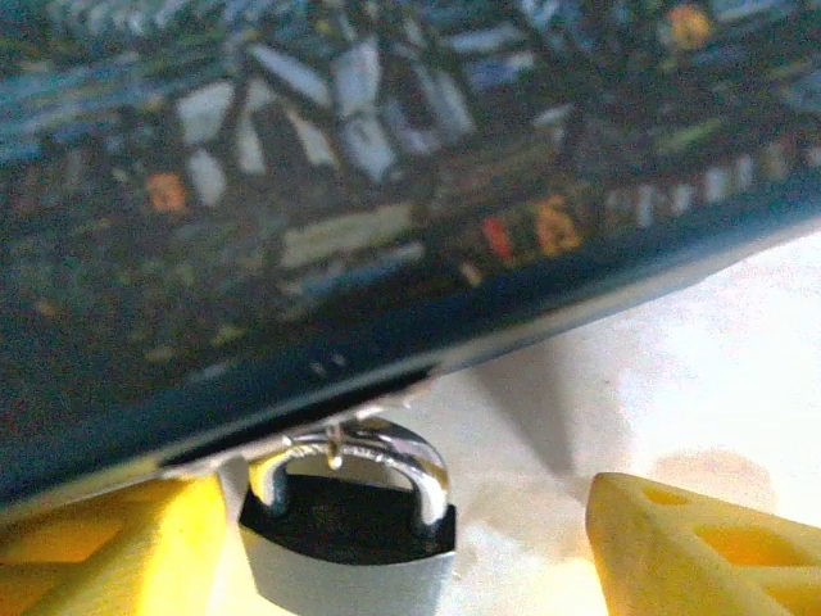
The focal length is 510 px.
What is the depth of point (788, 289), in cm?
10.7
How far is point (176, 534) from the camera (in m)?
0.08
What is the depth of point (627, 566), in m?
0.08
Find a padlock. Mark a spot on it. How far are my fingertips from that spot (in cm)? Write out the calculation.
Where the fingertips would meet: pixel (406, 496), depth: about 9.4 cm
Padlock: pixel (338, 546), depth: about 7.6 cm
Forward = object depth - fingertip depth = 7.6 - 9.4 = -1.8 cm
Right of the fingertips: about -1.1 cm
Down from the fingertips: about 0.1 cm
Total distance = sqrt(forward^2 + right^2 + down^2) = sqrt((-1.8)^2 + (-1.1)^2 + 0.1^2) = 2.1 cm
